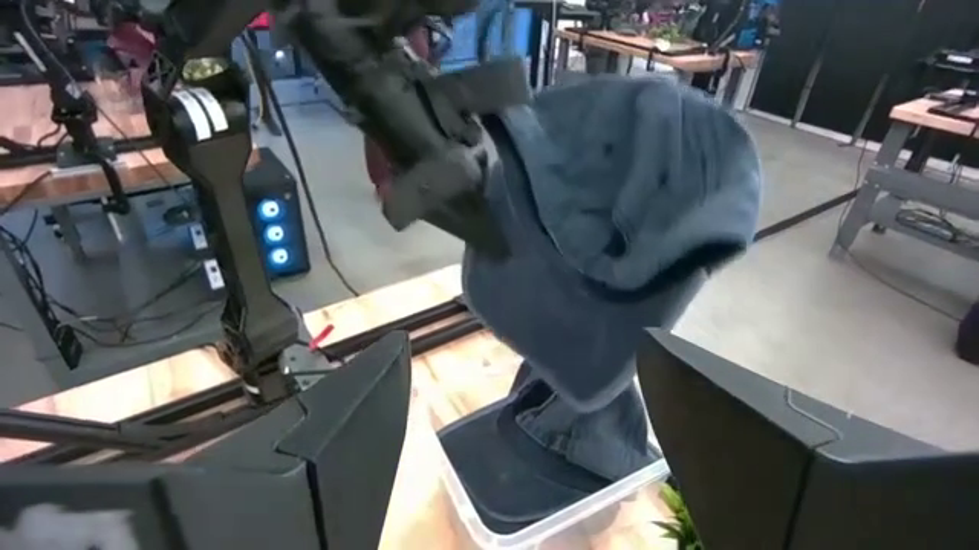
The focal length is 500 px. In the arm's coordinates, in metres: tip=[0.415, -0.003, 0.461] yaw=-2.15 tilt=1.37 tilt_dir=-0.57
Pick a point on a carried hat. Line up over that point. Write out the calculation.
Carried hat: pixel (614, 243)
Where the gripper would land: below the image
Offset right in the image ≈ 0.067 m
Offset up in the image ≈ 0.195 m
Image right, in the arm's axes = (cos(yaw), sin(yaw)) = (cos(-2.15), sin(-2.15)) = (-0.547, -0.837)
Image up, in the arm's axes = (-sin(yaw), cos(yaw)) = (0.837, -0.547)
Move = offset right × image right + offset up × image up = 0.067 × (-0.547, -0.837) + 0.195 × (0.837, -0.547) = (0.127, -0.163) m
New position = tip + move = (0.415, -0.003) + (0.127, -0.163) = (0.542, -0.166) m
Distance to move = √(0.127² + (-0.163)²) = 0.207 m
Lined up to begin with (within 0.02 m)? 0.207 ≥ 0.02, so no
